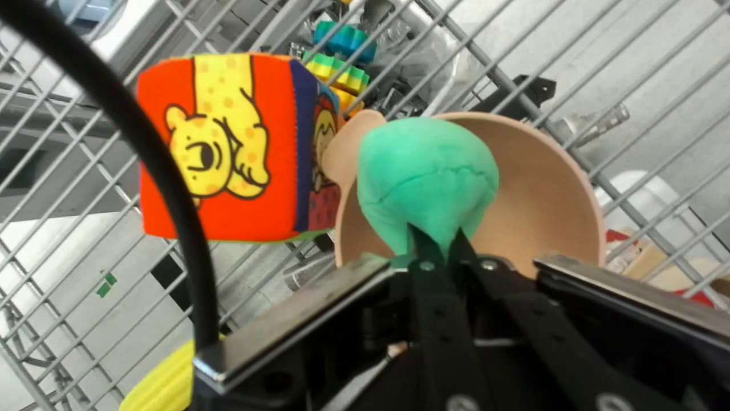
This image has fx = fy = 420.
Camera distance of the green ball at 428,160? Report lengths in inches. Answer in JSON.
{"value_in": 6}
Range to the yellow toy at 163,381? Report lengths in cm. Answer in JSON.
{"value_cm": 25}
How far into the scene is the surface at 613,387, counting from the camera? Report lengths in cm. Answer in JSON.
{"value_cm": 7}
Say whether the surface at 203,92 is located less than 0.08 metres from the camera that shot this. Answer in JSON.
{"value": false}
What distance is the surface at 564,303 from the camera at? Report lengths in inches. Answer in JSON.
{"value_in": 5}
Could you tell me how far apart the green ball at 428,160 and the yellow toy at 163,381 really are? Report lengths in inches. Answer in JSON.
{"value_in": 8}
